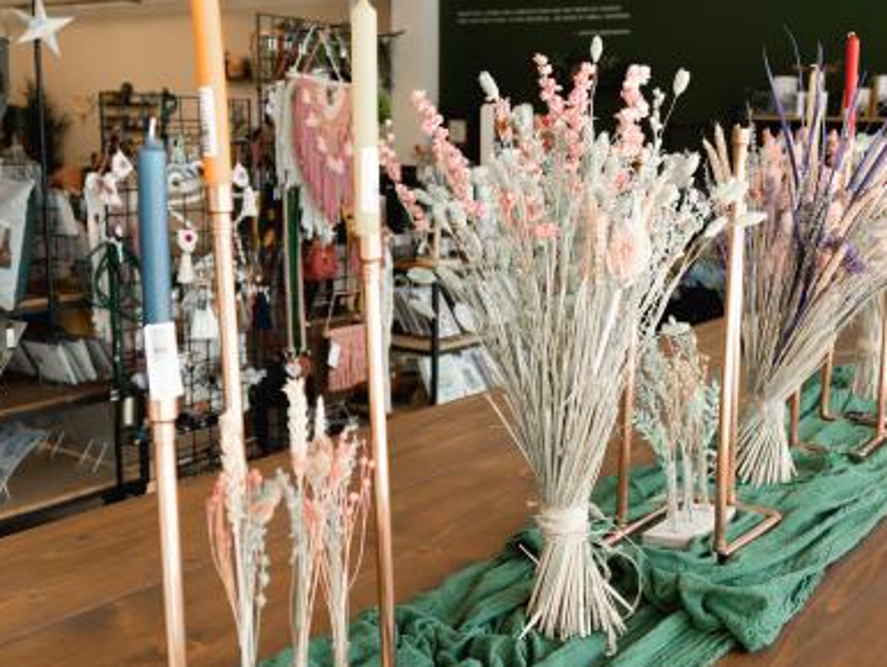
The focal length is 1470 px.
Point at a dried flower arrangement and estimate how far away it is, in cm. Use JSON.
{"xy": [566, 293], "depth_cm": 167.3}
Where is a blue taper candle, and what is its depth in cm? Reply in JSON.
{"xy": [155, 228], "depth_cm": 127.3}
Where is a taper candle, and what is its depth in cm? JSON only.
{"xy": [366, 113], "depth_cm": 145.5}
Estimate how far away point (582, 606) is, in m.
1.75
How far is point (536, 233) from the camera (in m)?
1.63
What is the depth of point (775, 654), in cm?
174.6
